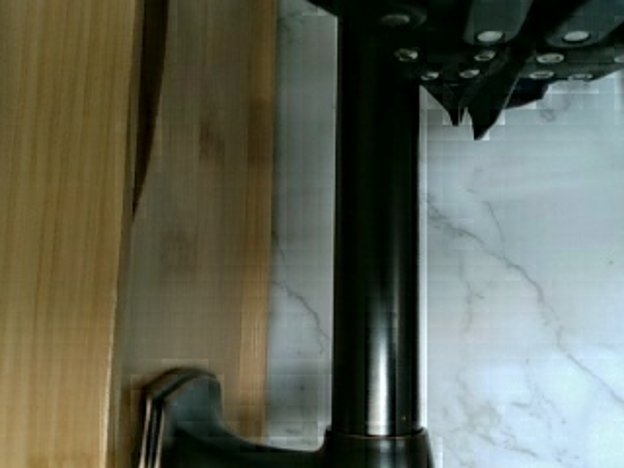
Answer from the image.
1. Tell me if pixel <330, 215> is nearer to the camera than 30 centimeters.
Yes.
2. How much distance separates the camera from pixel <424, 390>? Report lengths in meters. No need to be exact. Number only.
0.22
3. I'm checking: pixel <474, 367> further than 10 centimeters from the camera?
Yes.
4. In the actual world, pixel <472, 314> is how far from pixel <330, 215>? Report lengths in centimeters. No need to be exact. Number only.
6
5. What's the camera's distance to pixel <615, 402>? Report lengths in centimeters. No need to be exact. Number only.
21
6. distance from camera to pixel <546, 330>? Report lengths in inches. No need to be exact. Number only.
8
